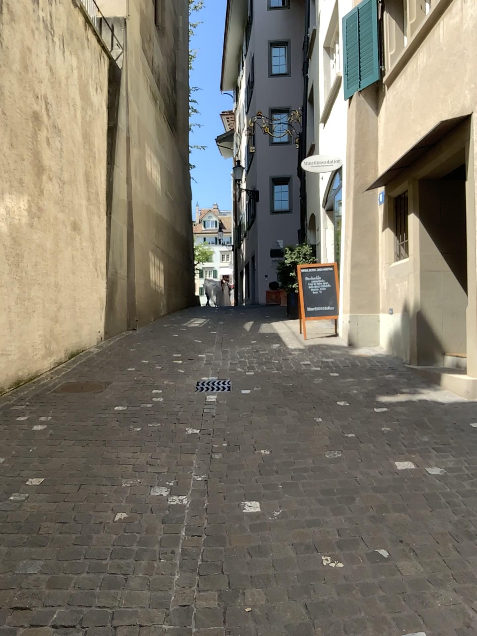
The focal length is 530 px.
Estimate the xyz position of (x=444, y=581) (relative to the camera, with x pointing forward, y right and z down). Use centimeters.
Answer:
(216, 83, 107)

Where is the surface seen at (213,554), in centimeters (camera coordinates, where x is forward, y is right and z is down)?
(241, -12, 107)

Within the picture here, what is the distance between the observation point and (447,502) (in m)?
2.81

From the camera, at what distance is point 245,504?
9.41ft

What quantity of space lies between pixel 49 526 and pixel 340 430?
2155 mm

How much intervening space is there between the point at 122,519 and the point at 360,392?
2798 mm

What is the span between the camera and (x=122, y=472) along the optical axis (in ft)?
10.7

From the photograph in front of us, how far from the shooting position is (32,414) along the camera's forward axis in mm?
4324

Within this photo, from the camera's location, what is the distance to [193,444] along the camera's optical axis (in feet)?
12.3

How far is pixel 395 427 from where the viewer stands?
3.94 m

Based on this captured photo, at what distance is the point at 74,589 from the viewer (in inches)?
84.6

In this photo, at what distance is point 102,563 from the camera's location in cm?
231

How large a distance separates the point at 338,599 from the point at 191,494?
44.2 inches

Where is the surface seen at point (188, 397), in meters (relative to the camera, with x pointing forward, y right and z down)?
(4.88, -0.46, 0.74)

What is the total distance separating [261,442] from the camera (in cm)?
377

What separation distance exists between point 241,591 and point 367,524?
78 centimetres
